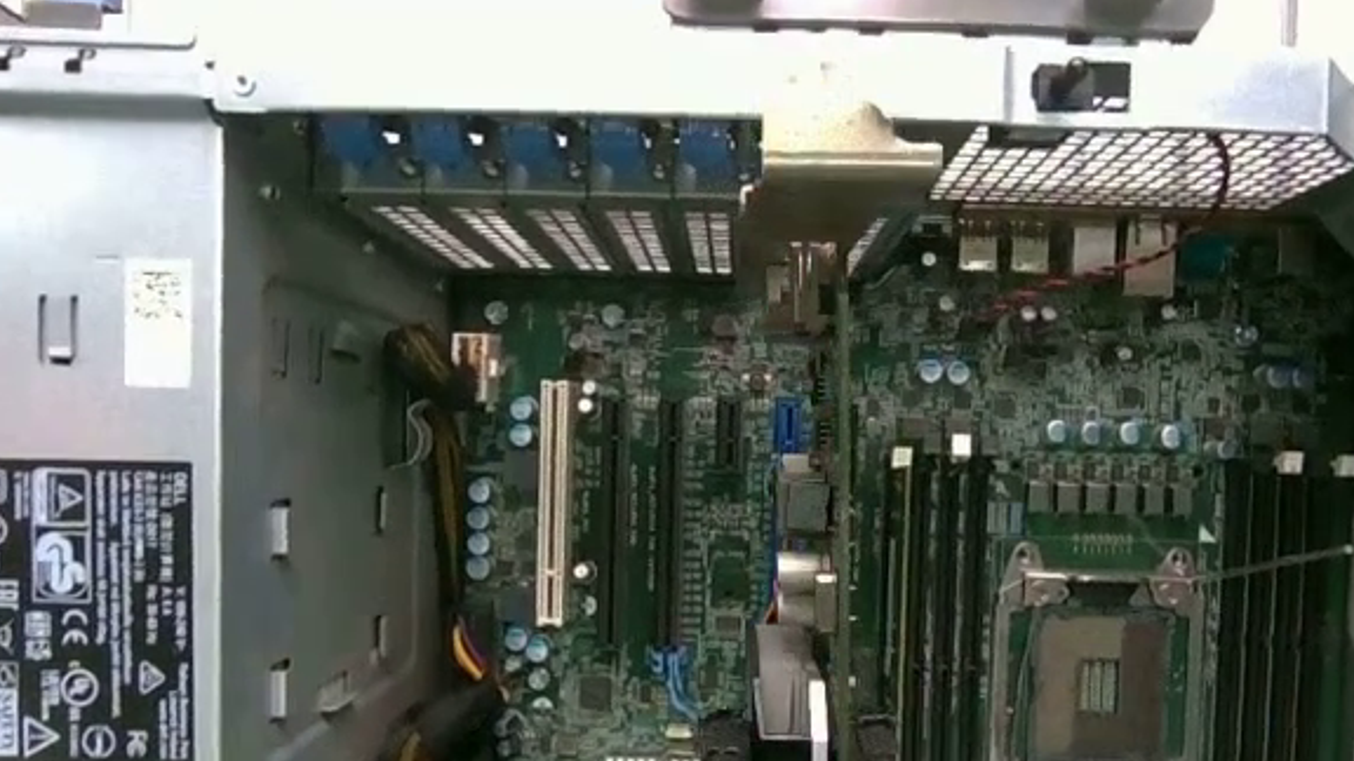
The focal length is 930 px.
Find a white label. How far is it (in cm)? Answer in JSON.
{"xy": [158, 283], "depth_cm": 18.8}
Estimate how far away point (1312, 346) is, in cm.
33.4
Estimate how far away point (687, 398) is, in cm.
33.3
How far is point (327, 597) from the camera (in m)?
0.242
